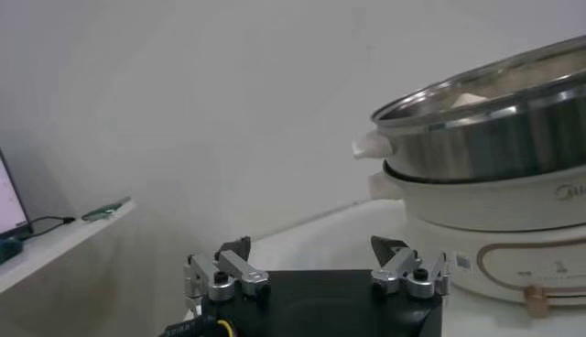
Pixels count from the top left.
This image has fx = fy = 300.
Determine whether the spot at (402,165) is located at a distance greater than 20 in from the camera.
no
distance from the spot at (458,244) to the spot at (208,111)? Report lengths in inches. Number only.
22.2
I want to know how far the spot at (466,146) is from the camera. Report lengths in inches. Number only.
10.7
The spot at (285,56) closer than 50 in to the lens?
yes
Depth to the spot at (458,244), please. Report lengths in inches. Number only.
12.5
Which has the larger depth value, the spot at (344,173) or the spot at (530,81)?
spot at (344,173)
